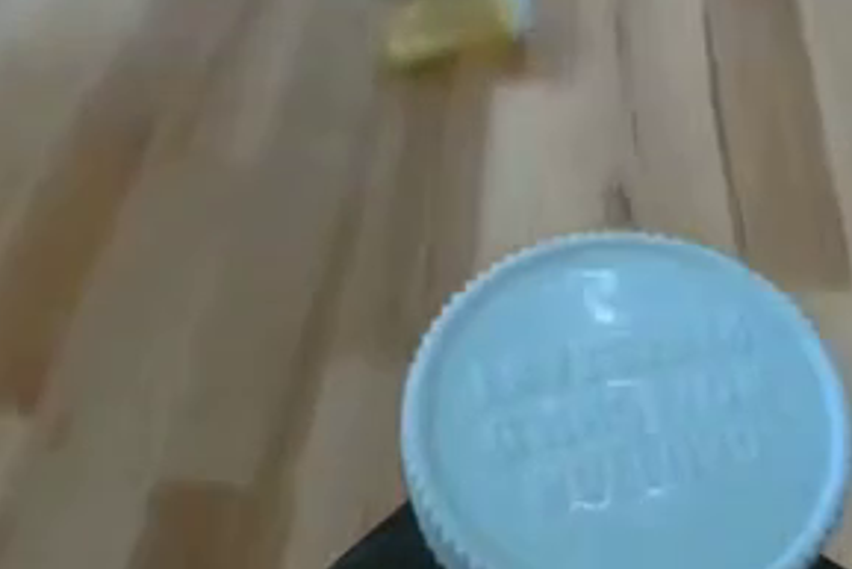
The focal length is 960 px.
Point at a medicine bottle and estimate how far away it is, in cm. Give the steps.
Pixel: (623, 434)
Opposite edges: (403, 416), (846, 482)
Apparent size = √((846 − 403)² + (482 − 416)²) = 448 px
Actual size ≈ 2.8 cm
Depth = focal length × actual size / apparent size = 960 × 2.8 / 448 = 6.0 cm
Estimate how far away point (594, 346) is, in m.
0.064
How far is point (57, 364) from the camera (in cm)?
30.1
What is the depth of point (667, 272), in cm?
6.6
